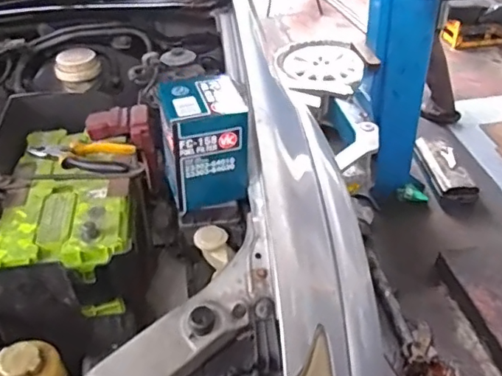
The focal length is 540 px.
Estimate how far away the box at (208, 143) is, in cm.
76.7
